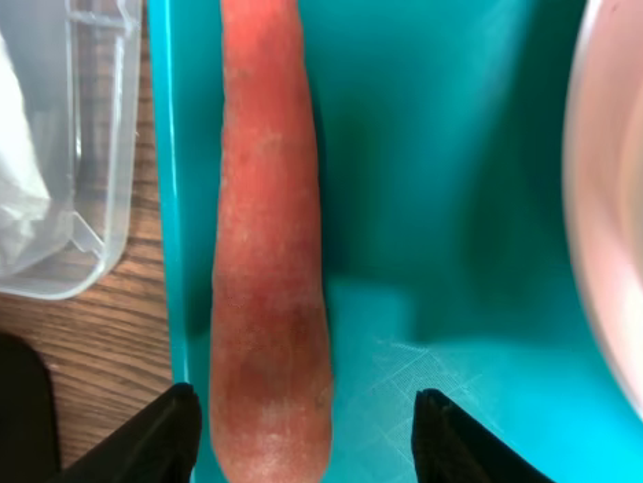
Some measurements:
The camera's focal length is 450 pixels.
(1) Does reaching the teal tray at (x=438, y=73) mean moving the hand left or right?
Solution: right
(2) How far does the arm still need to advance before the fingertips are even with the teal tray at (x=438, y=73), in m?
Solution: 0.031
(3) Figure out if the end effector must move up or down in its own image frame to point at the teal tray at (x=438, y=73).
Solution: up
